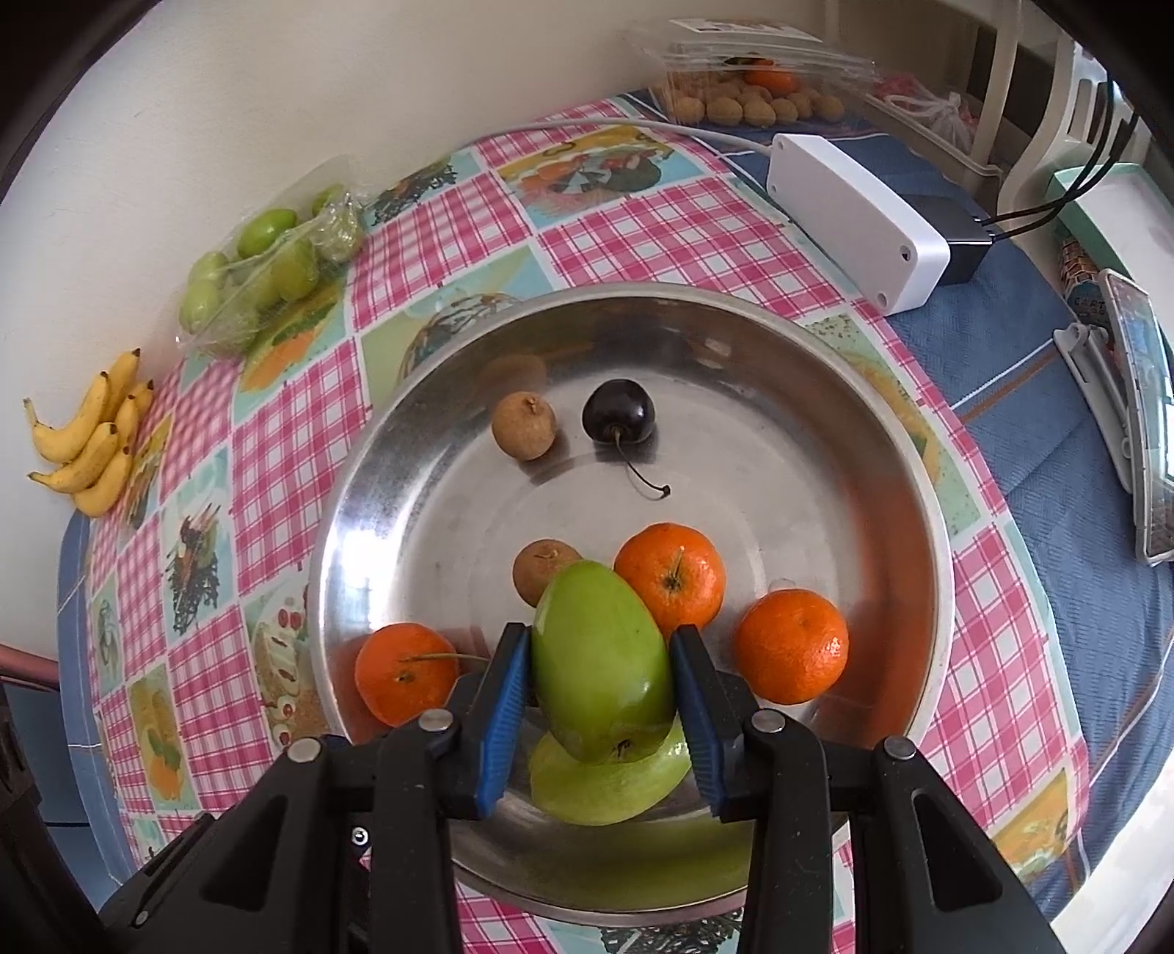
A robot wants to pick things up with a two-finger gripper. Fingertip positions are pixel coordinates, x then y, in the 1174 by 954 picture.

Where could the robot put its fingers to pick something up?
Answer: [[578, 387], [671, 467]]

